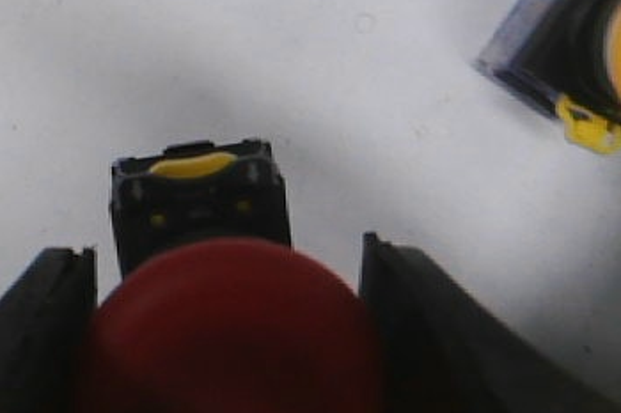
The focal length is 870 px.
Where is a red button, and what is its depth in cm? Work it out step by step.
Position in the image: (229, 390)
Edges: (75, 395), (380, 395)
Size in pixels = 380 − 75 = 305 px
Actual size ≈ 3.6 cm
Distance = focal length × actual size / size in pixels = 870 × 3.6 / 305 = 10.3 cm
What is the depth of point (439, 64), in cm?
22.6
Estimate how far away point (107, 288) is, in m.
0.231
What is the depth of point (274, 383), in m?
0.102
